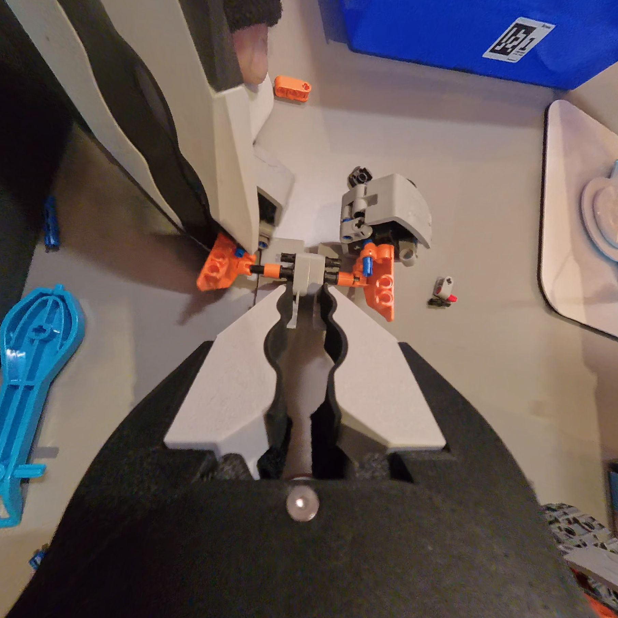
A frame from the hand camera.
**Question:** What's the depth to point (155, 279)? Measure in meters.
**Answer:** About 0.142 meters.

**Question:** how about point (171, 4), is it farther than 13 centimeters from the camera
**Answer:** No.

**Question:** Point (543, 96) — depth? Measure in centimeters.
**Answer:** About 28.2 centimeters.

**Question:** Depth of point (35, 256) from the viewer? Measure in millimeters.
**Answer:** About 128 millimeters.

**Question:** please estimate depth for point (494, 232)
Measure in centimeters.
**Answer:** About 22.9 centimeters.

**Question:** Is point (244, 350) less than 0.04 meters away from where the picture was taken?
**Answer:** No.

